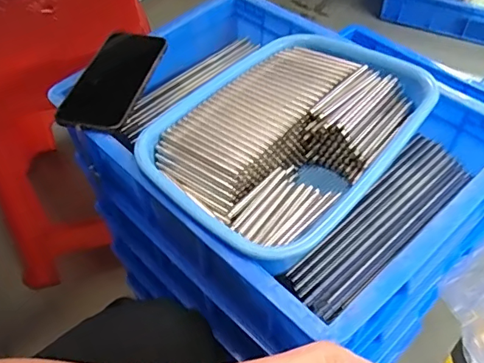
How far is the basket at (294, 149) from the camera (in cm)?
49.8
